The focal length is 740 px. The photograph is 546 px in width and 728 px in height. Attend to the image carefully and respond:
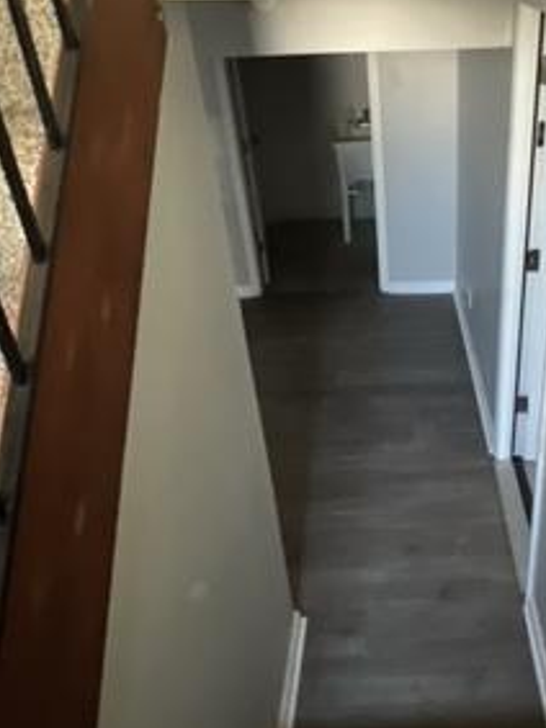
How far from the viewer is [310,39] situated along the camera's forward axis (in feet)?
10.5

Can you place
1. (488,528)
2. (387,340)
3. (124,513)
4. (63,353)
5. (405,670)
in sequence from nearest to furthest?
(63,353)
(124,513)
(405,670)
(488,528)
(387,340)

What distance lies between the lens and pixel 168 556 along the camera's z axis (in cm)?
150

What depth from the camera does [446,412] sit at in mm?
4034

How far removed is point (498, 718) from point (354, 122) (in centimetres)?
486

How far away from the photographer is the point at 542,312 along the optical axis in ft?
9.98

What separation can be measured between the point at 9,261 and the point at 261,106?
17.7 feet

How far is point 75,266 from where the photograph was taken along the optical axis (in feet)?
3.72

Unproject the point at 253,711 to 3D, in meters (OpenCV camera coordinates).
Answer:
(-0.04, 1.01, 2.22)

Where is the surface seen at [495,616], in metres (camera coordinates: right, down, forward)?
(0.91, 1.02, 2.92)

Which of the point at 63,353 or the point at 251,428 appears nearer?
the point at 63,353

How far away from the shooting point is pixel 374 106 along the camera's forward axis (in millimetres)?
4492

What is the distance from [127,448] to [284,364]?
11.0 ft

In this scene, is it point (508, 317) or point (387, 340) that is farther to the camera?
point (387, 340)

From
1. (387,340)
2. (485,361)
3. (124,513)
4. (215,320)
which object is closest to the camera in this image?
(124,513)

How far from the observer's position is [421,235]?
5.01m

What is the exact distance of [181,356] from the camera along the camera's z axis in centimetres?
165

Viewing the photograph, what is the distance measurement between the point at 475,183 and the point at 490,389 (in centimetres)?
113

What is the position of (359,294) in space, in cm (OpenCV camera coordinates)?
(65, -50, 532)

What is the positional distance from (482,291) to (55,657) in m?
3.29

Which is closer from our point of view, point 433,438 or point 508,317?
point 508,317

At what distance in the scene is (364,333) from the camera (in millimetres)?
4864

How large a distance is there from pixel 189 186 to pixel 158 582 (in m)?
0.90
